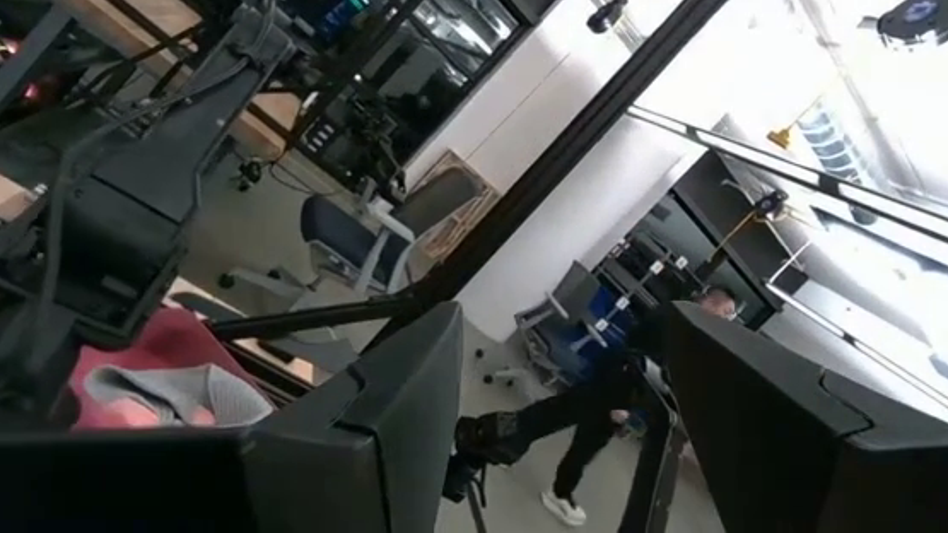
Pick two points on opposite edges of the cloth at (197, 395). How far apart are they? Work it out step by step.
True size ≈ 15.9 cm
Opposite edges: (89, 395), (262, 395)
Apparent size = 262 - 89 = 173 px
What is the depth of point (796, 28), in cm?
323.1
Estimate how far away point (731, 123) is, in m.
3.659
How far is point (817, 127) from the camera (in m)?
3.258
